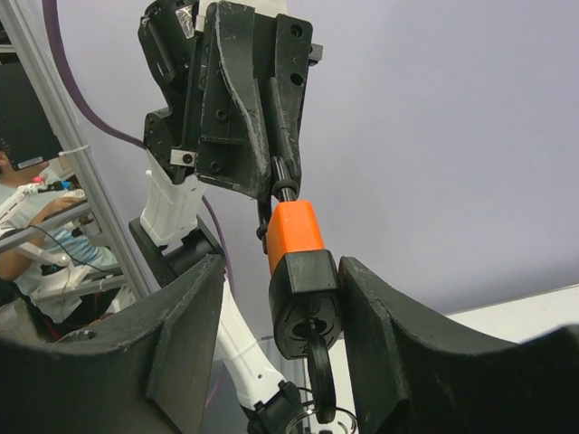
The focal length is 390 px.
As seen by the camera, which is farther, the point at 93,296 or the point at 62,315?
the point at 62,315

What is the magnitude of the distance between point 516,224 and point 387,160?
1.049 ft

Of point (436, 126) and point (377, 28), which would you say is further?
point (436, 126)

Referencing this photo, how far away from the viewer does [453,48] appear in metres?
0.668

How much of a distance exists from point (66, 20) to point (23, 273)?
3.485ft

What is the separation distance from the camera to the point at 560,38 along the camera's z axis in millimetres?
667

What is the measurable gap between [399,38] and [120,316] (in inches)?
27.23

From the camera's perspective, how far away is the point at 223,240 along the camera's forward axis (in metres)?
0.778

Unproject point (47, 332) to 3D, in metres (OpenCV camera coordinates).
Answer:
(-1.476, 0.703, 2.368)

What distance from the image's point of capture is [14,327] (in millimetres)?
2160

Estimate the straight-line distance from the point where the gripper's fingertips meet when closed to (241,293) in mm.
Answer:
742

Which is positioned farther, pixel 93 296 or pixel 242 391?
pixel 93 296

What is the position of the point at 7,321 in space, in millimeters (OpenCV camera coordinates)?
(-1544, 572, 2121)

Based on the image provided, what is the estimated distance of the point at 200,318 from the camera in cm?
10.8

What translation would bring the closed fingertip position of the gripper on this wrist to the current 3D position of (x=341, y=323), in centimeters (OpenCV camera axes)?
(2.0, 1.6, -2.3)

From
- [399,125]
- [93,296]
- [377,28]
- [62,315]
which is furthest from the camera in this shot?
[62,315]

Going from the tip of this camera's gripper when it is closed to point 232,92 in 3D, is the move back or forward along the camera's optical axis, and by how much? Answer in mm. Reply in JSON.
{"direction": "forward", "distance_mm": 40}

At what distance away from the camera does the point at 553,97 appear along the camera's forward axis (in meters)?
0.709

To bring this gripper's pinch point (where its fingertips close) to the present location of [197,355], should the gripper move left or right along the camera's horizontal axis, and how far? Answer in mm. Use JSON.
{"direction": "left", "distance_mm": 21}

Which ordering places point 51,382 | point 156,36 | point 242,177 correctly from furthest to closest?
point 156,36 → point 242,177 → point 51,382

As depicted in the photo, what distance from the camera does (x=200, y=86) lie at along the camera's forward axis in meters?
0.229

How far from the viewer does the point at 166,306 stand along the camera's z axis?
0.093 meters

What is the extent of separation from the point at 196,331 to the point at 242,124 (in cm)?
12.5

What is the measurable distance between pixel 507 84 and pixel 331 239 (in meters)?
0.431

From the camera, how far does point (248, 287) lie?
863mm

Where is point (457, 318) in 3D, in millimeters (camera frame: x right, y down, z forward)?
(359, 218, 839)

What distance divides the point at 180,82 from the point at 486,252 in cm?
76.2
